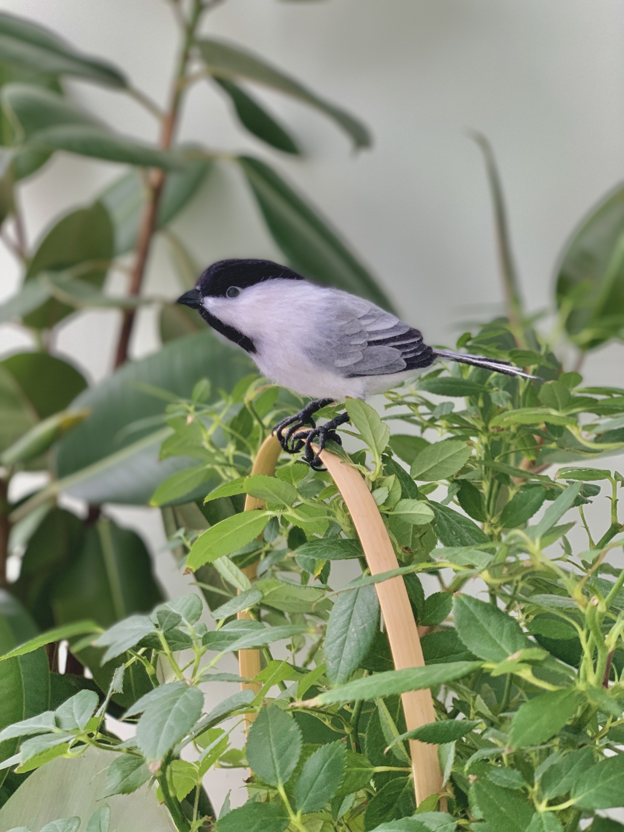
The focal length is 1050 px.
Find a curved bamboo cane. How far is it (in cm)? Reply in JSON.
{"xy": [385, 596], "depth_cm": 34.7}
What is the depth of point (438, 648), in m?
0.375
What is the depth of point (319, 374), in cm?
40.3
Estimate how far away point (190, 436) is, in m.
0.475
